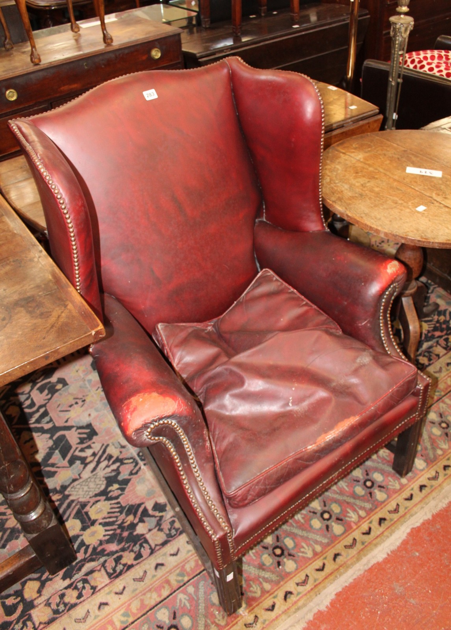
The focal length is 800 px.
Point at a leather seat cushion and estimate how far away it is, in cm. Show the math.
Location: (280, 385)
Endpoints: (176, 370), (403, 398)
Size in the image = √((403 - 176)² + (398 - 370)²) = 229 px
Physical size ≈ 54.1 cm
Distance from the camera = focal length × physical size / size in the image = 800 × 54.1 / 229 = 189.0 cm
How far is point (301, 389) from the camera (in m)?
1.861
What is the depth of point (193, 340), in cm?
205.9
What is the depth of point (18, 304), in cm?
173.1
